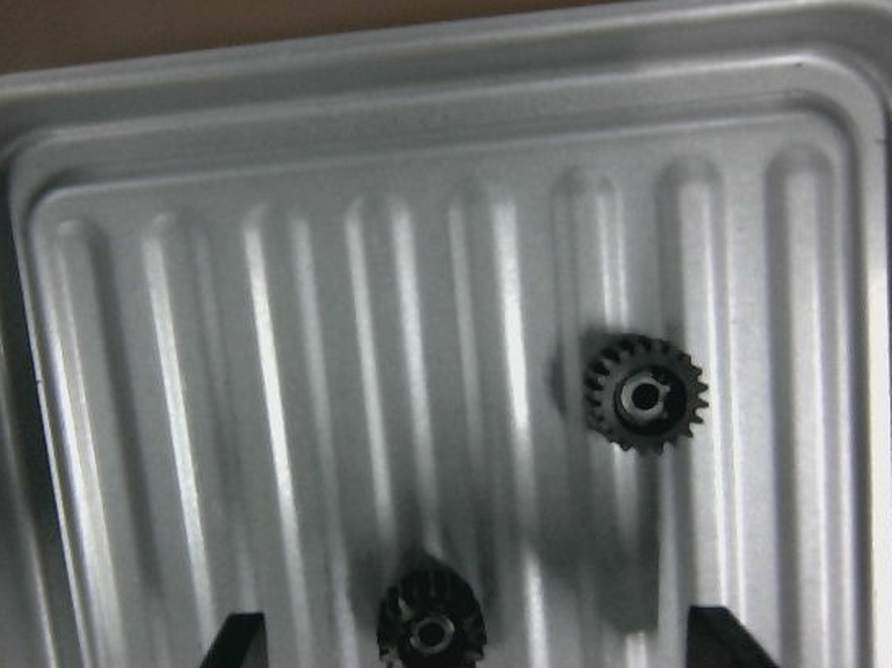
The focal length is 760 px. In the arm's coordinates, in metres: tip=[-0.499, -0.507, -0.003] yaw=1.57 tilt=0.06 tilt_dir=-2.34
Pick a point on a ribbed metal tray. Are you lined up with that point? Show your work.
Ribbed metal tray: pixel (262, 306)
Going straight down, the gripper lands at: (473, 634)
Gap right in the image ≈ -0.041 m
Gap up in the image ≈ 0.071 m
Image right, in the arm's axes = (cos(yaw), sin(yaw)) = (cos(1.57), sin(1.57)) = (0.001, 1.000)
Image up, in the arm's axes = (-sin(yaw), cos(yaw)) = (-1.000, 0.001)
Move = gap right × image right + gap up × image up = -0.041 × (0.001, 1.000) + 0.071 × (-1.000, 0.001) = (-0.071, -0.041) m
Target = tip + move = (-0.499, -0.507) + (-0.071, -0.041) = (-0.570, -0.548) m
Length of the move = √((-0.071)² + (-0.041)²) = 0.082 m
Lined up (within 0.02 m)? 0.082 ≥ 0.02, so no
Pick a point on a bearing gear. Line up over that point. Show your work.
Bearing gear: pixel (644, 387)
Going straight down, the gripper lands at: (473, 634)
Gap right in the image ≈ 0.033 m
Gap up in the image ≈ 0.053 m
Image right, in the arm's axes = (cos(yaw), sin(yaw)) = (cos(1.57), sin(1.57)) = (0.001, 1.000)
Image up, in the arm's axes = (-sin(yaw), cos(yaw)) = (-1.000, 0.001)
Move = gap right × image right + gap up × image up = 0.033 × (0.001, 1.000) + 0.053 × (-1.000, 0.001) = (-0.053, 0.033) m
Target = tip + move = (-0.499, -0.507) + (-0.053, 0.033) = (-0.552, -0.474) m
Length of the move = √((-0.053)² + 0.033²) = 0.062 m
Already lined up (within 0.02 m)? 0.062 ≥ 0.02, so no
